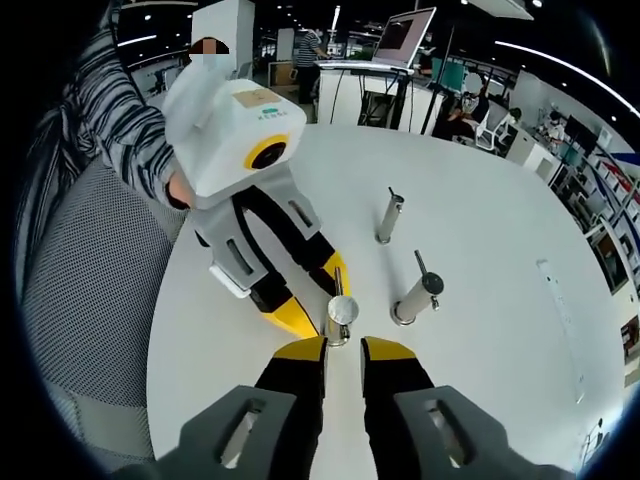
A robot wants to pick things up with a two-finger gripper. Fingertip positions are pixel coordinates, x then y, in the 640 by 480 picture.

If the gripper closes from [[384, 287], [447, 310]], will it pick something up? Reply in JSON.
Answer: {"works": true}

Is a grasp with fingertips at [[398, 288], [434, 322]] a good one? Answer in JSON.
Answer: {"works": true}

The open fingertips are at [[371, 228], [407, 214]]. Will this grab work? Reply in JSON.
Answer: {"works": true}

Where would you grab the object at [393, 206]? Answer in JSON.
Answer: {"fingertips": [[373, 224], [405, 215]]}

